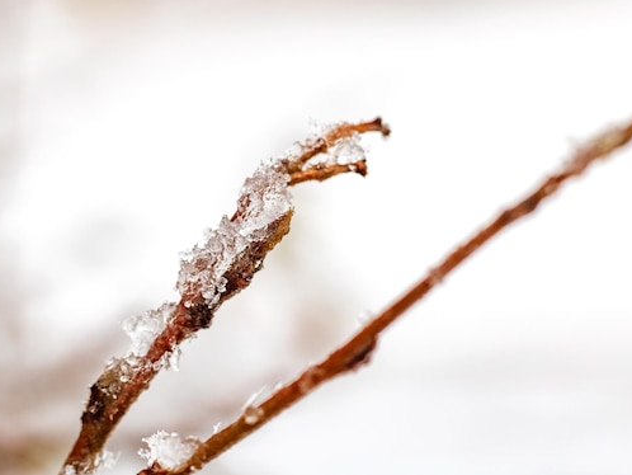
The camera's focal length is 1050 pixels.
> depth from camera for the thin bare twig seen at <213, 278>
The camera is 9.9 centimetres from the thin bare twig seen at <213, 278>.
